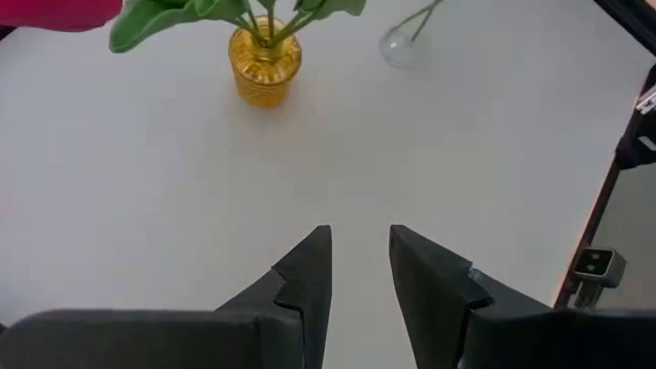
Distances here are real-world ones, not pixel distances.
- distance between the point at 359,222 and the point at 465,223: 15.1 centimeters
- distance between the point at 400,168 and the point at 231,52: 24.3 centimeters
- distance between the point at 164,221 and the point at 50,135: 14.4 centimeters
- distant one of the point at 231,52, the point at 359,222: The point at 359,222
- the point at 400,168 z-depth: 43.5 centimeters
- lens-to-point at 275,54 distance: 32.4 centimeters
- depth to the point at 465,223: 44.6 centimeters
